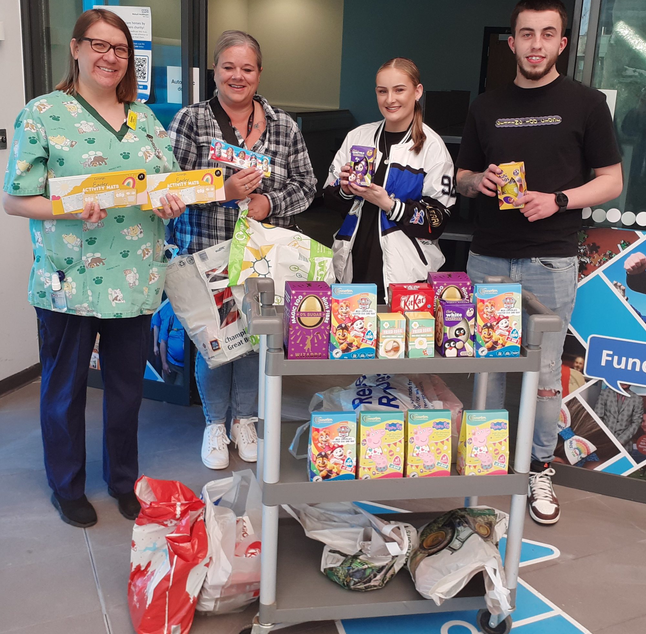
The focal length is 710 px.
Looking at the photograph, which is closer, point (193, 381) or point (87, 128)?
point (87, 128)

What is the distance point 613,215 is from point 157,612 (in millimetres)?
2254

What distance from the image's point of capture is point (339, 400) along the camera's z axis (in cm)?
224

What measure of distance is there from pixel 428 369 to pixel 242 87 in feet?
4.69

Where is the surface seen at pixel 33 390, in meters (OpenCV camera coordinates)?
(-1.58, 0.40, 3.87)

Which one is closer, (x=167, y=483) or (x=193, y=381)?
(x=167, y=483)

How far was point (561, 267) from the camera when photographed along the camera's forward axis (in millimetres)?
2677

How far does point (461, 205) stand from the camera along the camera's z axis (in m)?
5.93

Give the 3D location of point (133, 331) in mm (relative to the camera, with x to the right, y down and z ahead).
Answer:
(-694, 52, 2598)

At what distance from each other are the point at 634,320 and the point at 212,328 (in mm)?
1724

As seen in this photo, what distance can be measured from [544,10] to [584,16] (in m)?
0.48

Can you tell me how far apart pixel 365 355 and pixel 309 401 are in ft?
7.15

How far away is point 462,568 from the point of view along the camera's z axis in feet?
6.71

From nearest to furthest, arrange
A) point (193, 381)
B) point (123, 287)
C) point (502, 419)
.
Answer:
1. point (502, 419)
2. point (123, 287)
3. point (193, 381)

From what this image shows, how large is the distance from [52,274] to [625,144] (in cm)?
225

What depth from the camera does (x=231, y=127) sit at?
9.24 ft

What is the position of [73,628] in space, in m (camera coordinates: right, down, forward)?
(-0.75, 0.94, 2.15)

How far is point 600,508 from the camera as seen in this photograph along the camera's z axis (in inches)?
117

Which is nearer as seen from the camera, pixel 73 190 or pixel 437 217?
pixel 73 190

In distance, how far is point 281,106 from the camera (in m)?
12.8

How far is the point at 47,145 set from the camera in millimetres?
2278

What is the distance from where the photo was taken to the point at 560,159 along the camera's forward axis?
102 inches

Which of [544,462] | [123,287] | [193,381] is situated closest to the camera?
[123,287]
